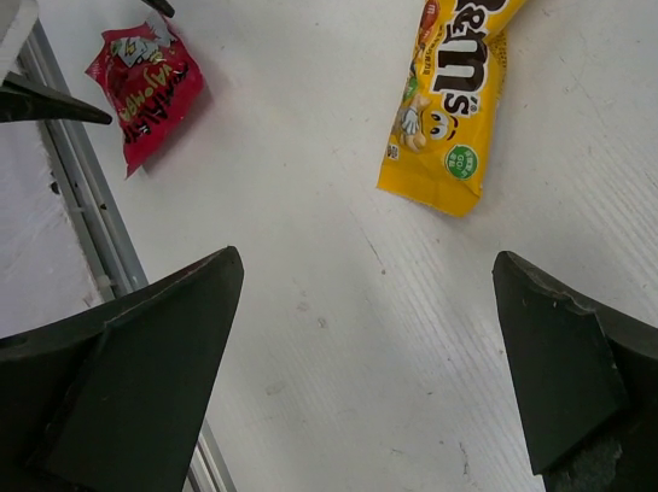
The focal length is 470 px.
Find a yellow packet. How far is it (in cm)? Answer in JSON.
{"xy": [436, 159], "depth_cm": 22.6}
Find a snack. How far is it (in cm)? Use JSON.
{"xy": [149, 76], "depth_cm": 31.4}
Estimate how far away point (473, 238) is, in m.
0.238
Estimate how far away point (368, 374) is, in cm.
25.6
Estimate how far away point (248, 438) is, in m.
0.283
